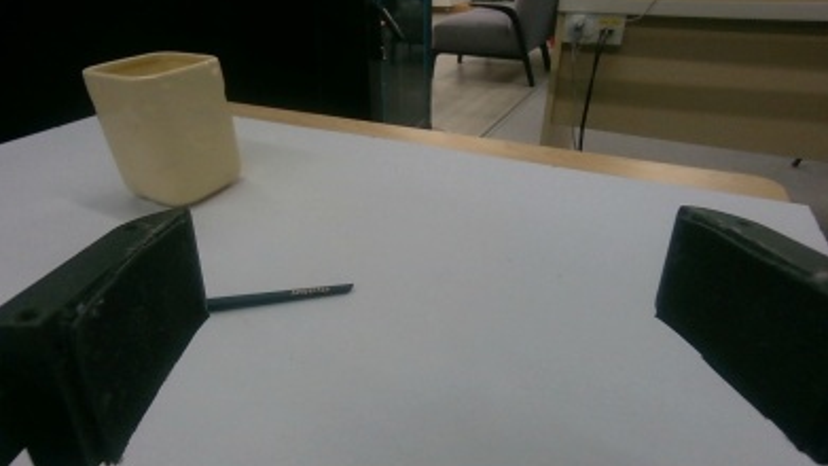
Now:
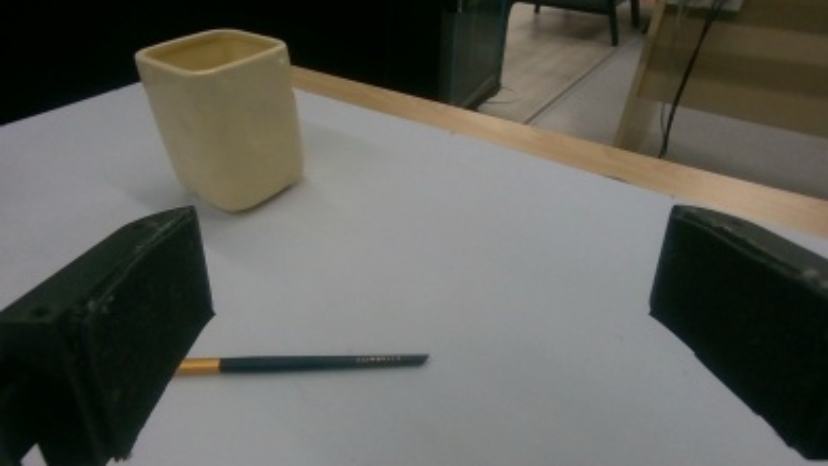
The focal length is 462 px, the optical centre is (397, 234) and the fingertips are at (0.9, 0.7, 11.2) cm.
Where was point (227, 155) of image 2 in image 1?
[171, 151]
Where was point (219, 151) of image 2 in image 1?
[163, 147]
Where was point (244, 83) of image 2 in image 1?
[183, 87]
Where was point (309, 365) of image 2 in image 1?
[252, 302]
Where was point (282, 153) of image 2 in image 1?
[221, 153]
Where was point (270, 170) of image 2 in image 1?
[210, 168]
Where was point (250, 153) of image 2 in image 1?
[192, 150]
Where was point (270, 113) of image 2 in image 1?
[208, 114]
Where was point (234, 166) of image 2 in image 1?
[177, 161]
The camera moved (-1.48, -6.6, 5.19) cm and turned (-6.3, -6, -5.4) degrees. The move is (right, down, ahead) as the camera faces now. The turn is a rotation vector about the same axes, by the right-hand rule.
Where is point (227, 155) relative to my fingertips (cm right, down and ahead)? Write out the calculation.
Match in image 1: (171, 151)
Lens distortion: small
Corrected for the turn = (171, 151) rotated by (6.3, 6, 5.4) degrees = (234, 84)
Disparity in y = 84 − 155 = -71 px
Pixels from centre = 84 − 234 = -150 px
Depth = (focal length × move down − pixels from centre × move ahead) / disparity = (462 × (-6.6) − (-150) × 5.19) / (-71) = (-3049.2 − (-778.5)) / (-71) = -2270.7 / (-71) = 32.0 cm
Right of the camera = (x − centre x) × depth / focal length = (227 − 397) × 32.0 / 462 = -11.8 cm
Down from the camera = (y − centre y) × depth / focal length = (155 − 234) × 32.0 / 462 = -5.5 cm
From the fingertips = (right, down, depth) − fingertips = (-11.8, -5.5, 32.0) − (0.9, 0.7, 11.2) = (-12.7, -6.2, 20.8) cm
Would the fingertips close on that exact spot? no
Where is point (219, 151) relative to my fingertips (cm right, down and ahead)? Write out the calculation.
Match in image 1: (163, 147)
Lens distortion: small
Corrected for the turn = (163, 147) rotated by (6.3, 6, 5.4) degrees = (226, 79)
Disparity in y = 79 − 151 = -72 px
Pixels from centre = 79 − 234 = -155 px
Depth = (focal length × move down − pixels from centre × move ahead) / disparity = (462 × (-6.6) − (-155) × 5.19) / (-72) = (-3049.2 − (-804.45)) / (-72) = -2244.75 / (-72) = 31.2 cm
Right of the camera = (x − centre x) × depth / focal length = (219 − 397) × 31.2 / 462 = -12.0 cm
Down from the camera = (y − centre y) × depth / focal length = (151 − 234) × 31.2 / 462 = -5.6 cm
From the fingertips = (right, down, depth) − fingertips = (-12.0, -5.6, 31.2) − (0.9, 0.7, 11.2) = (-12.9, -6.3, 20.0) cm
Would the fingertips close on that exact spot? no
